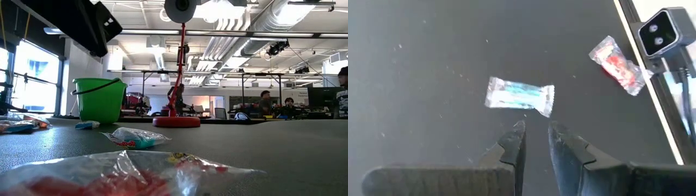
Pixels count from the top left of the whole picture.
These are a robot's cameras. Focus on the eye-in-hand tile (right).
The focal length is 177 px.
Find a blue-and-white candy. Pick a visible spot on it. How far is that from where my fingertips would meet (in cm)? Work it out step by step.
Where the fingertips would meet: at (539, 130), depth: about 11.0 cm
Blue-and-white candy: at (519, 96), depth: about 21.5 cm
Ahead = object depth - fingertip depth = 21.5 - 11.0 = 10.5 cm
Right of the fingertips: about -1.5 cm
Down from the fingertips: about -2.2 cm
Distance = sqrt(ahead^2 + right^2 + down^2) = sqrt(10.5^2 + (-1.5)^2 + (-2.2)^2) = 10.8 cm
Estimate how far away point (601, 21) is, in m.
0.256
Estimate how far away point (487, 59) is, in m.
0.227
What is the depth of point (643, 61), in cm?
24.0
